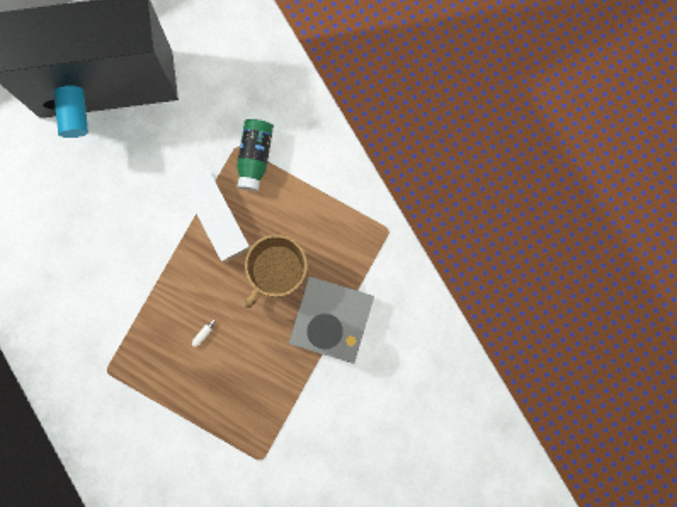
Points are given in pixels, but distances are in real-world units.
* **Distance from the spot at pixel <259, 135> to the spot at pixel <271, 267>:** 18.6 centimetres
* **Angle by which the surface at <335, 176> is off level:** 0 deg
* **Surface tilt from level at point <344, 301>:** 0 deg
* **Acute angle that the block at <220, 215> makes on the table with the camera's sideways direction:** 62 deg
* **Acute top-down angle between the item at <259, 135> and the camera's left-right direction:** 81 deg
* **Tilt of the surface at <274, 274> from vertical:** 90 deg
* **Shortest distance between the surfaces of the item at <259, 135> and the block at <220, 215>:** 2.4 centimetres
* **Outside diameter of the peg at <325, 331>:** 4.7 centimetres
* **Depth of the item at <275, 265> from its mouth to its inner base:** 7.0 centimetres
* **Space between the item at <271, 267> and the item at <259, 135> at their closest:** 7.5 centimetres
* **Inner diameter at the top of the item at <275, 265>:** 7.6 centimetres
